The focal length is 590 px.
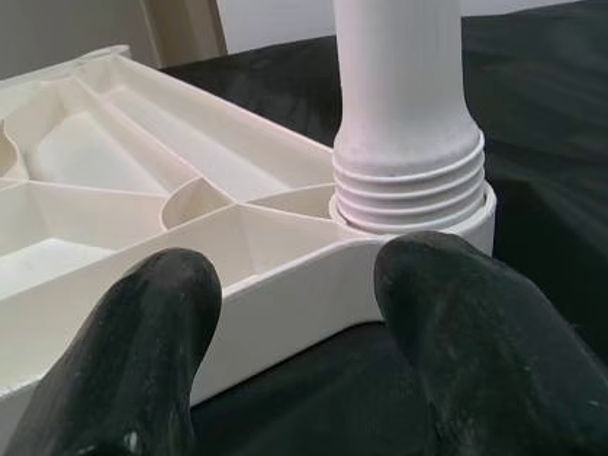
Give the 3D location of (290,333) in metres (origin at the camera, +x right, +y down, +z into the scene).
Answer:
(-0.004, 0.029, 0.165)

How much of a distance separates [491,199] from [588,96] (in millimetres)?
182

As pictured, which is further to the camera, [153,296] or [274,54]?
[274,54]

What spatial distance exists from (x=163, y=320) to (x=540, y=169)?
22.1cm

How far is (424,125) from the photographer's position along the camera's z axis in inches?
6.44

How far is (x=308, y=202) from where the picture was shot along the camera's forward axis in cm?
20.3

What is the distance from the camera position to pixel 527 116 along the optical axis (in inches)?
12.19

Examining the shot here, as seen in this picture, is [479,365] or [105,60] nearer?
[479,365]

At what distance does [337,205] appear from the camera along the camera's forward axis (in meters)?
0.18

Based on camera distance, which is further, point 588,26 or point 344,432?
point 588,26

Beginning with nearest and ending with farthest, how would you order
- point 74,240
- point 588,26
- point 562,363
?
point 562,363 → point 74,240 → point 588,26

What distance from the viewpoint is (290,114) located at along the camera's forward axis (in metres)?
0.36

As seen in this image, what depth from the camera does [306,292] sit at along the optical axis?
0.16 metres

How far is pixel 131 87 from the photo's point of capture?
42.4 cm

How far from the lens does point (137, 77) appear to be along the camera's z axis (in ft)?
1.36

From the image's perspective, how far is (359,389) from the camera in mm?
156

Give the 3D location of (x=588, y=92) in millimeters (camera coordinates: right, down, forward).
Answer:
(155, -75, 328)

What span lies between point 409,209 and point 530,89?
216 millimetres

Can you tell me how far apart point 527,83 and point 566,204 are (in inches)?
6.01

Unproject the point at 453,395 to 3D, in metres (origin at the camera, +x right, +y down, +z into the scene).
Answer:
(0.018, 0.020, 0.074)

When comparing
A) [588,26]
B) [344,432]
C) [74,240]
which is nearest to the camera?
[344,432]
